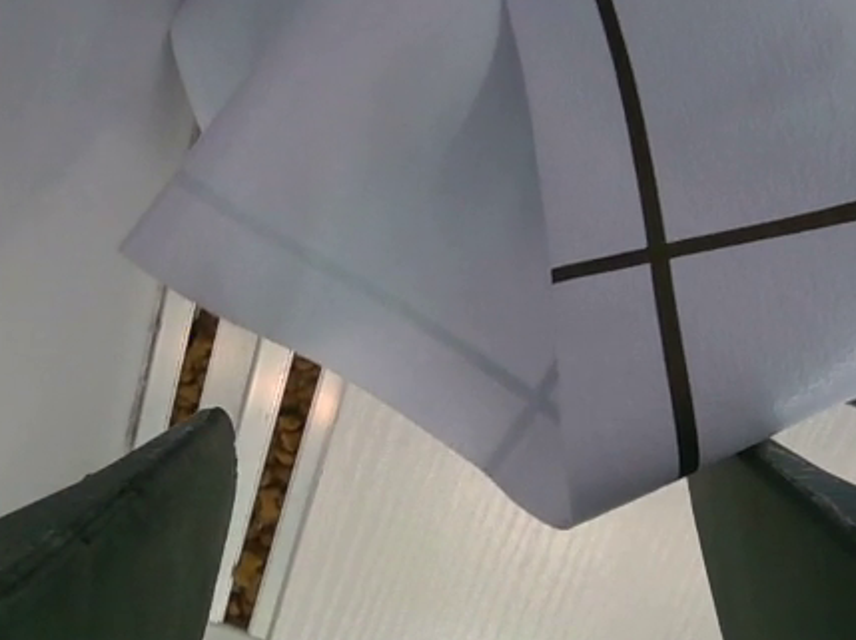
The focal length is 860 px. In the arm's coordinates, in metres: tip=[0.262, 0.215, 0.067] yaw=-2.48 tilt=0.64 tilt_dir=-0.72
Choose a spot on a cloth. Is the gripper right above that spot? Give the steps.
Cloth: at (703, 124)
Spot straight below the gripper: (465, 416)
Offset right in the image ≈ 0.038 m
Offset up in the image ≈ 0.052 m
Image right, in the arm's axes = (cos(yaw), sin(yaw)) = (cos(-2.48), sin(-2.48)) = (-0.789, -0.614)
Image up, in the arm's axes = (-sin(yaw), cos(yaw)) = (0.614, -0.789)
Move = offset right × image right + offset up × image up = 0.038 × (-0.789, -0.614) + 0.052 × (0.614, -0.789) = (0.002, -0.064) m
Target = tip + move = (0.262, 0.215) + (0.002, -0.064) = (0.264, 0.151) m
Length of the move = √(0.002² + (-0.064)²) = 0.064 m
Lined up (within 0.02 m)? 0.064 ≥ 0.02, so no
